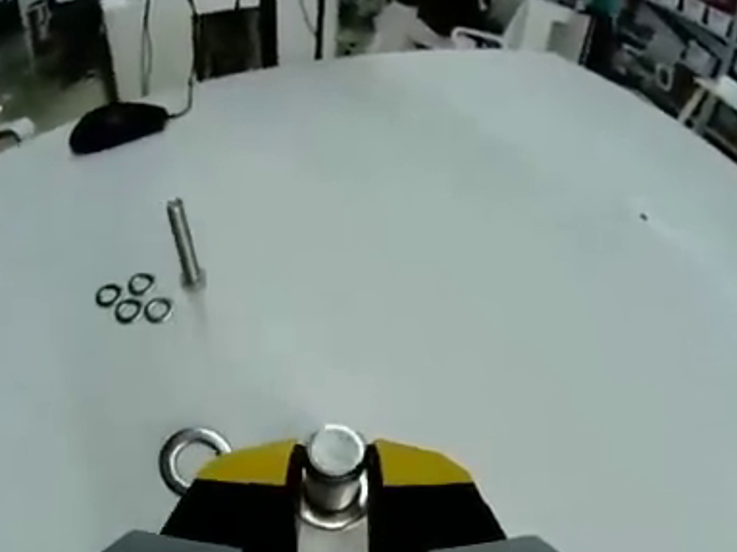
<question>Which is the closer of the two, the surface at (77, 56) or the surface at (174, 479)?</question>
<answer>the surface at (174, 479)</answer>
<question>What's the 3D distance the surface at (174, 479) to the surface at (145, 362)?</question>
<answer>7.0 cm</answer>
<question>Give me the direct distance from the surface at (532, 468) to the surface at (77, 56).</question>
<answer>398.1 cm</answer>
